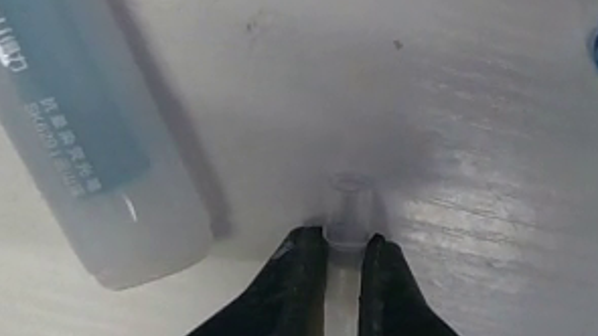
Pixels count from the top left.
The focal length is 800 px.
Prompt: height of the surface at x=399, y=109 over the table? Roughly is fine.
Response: It's 0cm up.

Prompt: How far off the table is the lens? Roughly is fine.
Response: The camera is at 13cm.

